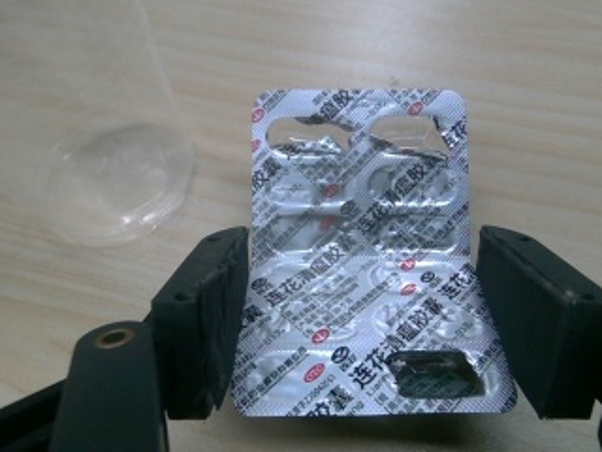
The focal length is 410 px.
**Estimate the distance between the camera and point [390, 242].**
about 8.5 cm

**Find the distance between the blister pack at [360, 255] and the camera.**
about 8.4 cm

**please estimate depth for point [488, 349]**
about 7.4 cm

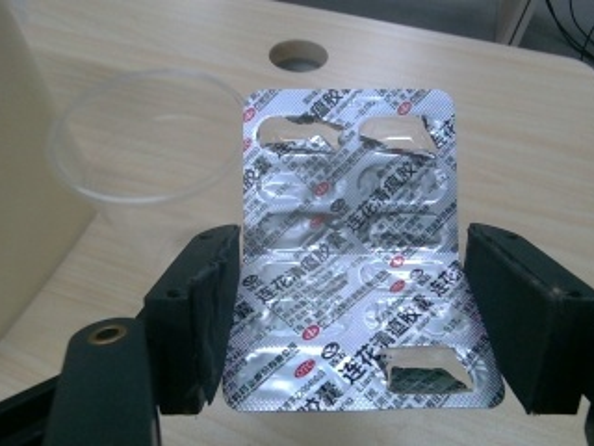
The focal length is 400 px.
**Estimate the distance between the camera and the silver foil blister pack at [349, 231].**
about 8.7 cm

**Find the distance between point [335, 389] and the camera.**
about 7.3 cm

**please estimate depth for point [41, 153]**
about 18.9 cm

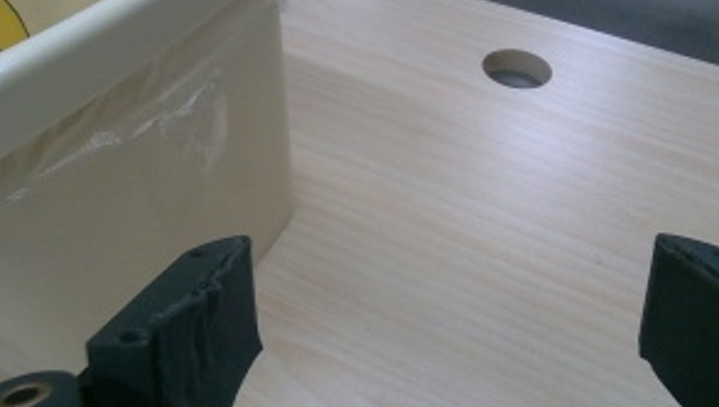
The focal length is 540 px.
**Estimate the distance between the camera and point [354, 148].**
about 32.2 cm

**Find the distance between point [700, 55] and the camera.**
about 154.5 cm

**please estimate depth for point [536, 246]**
about 26.9 cm

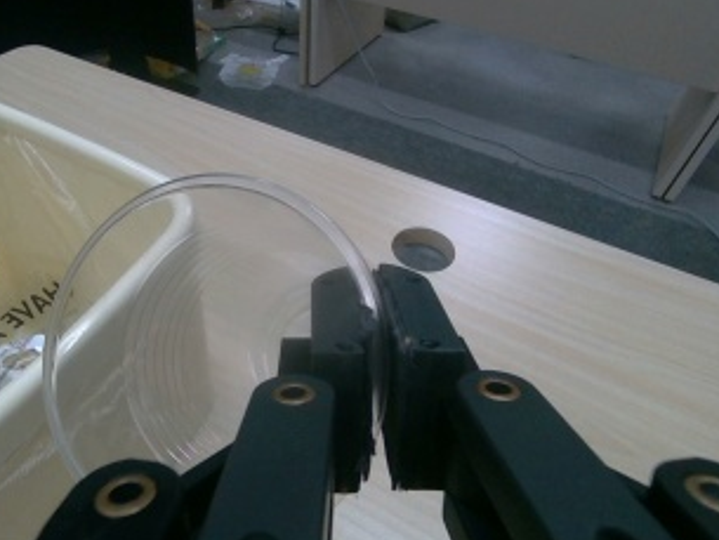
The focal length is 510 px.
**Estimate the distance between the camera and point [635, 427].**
about 32.4 cm

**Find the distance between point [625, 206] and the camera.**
about 152.4 cm

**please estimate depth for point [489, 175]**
about 155.7 cm

